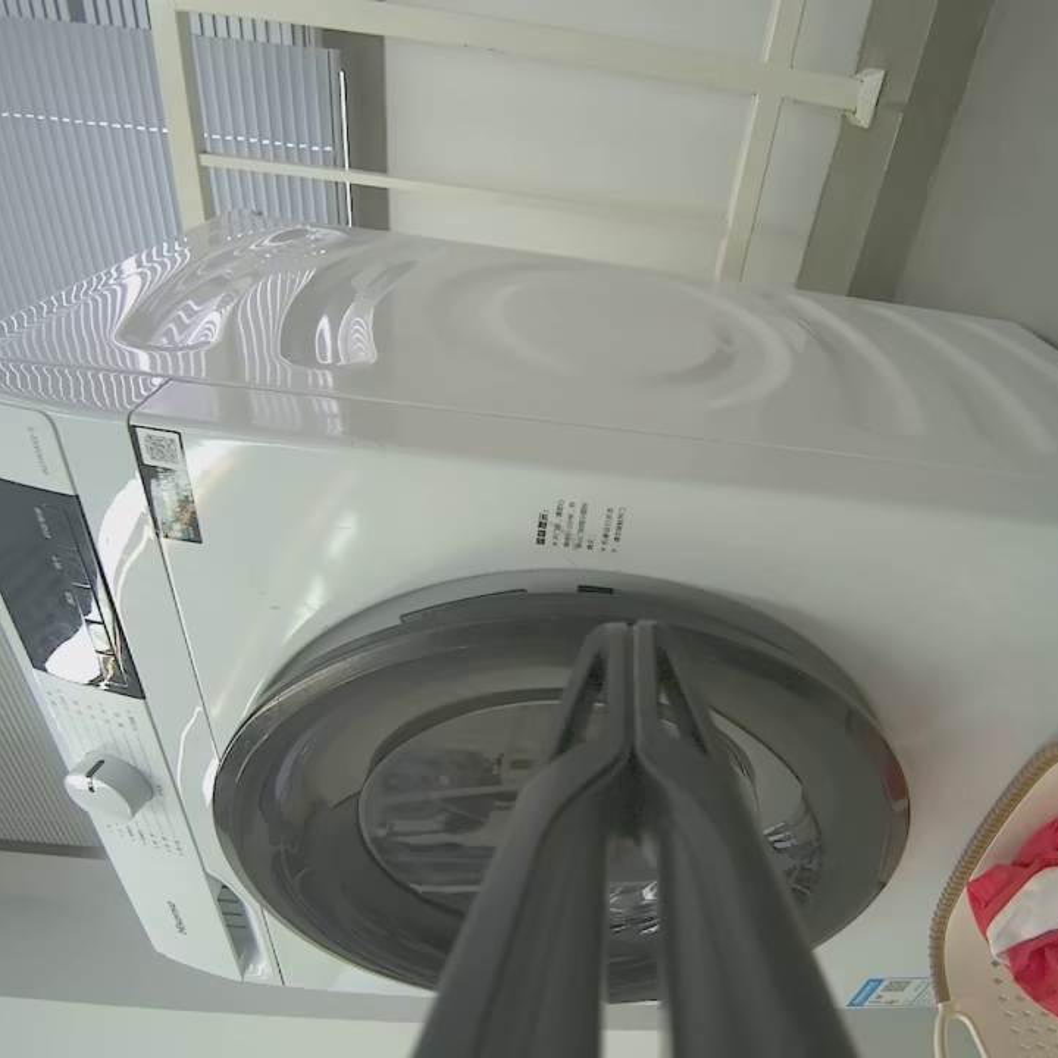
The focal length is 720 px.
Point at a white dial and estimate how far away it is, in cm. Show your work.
Location: (110, 788)
Endpoints: (82, 761), (134, 813)
Size in pixels = √((134 − 82)² + (813 − 761)²) = 74 px
Real size ≈ 5.2 cm
Distance from the camera = focal length × real size ÷ size in pixels = 720 × 5.2 ÷ 74 = 50.6 cm
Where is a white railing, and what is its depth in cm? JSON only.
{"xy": [763, 78], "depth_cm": 107.3}
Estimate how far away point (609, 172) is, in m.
1.179
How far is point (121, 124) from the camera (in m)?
1.087
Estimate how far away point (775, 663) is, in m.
0.402
